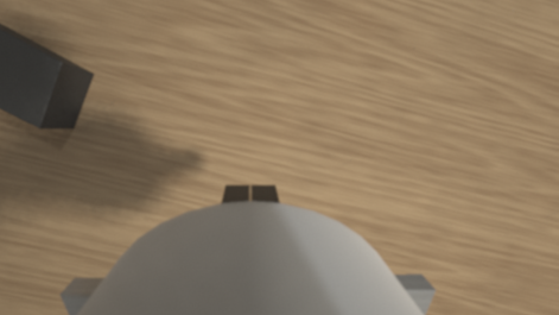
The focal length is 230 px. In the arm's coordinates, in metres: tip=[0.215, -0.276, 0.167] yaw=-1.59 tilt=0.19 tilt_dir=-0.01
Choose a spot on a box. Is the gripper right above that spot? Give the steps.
Box: pixel (16, 71)
Going straight down, the gripper lands at: (250, 172)
Error right in the picture ≈ -0.146 m
Error up in the picture ≈ 0.069 m
Picture right, in the arm's axes = (cos(yaw), sin(yaw)) = (cos(-1.59), sin(-1.59)) = (-0.019, -1.000)
Picture up, in the arm's axes = (-sin(yaw), cos(yaw)) = (1.000, -0.019)
Move = error right × picture right + error up × picture up = -0.146 × (-0.019, -1.000) + 0.069 × (1.000, -0.019) = (0.072, 0.145) m
New position = tip + move = (0.215, -0.276) + (0.072, 0.145) = (0.287, -0.131) m
Length of the move = √(0.072² + 0.145²) = 0.162 m
Lined up (within 0.02 m)? 0.162 ≥ 0.02, so no
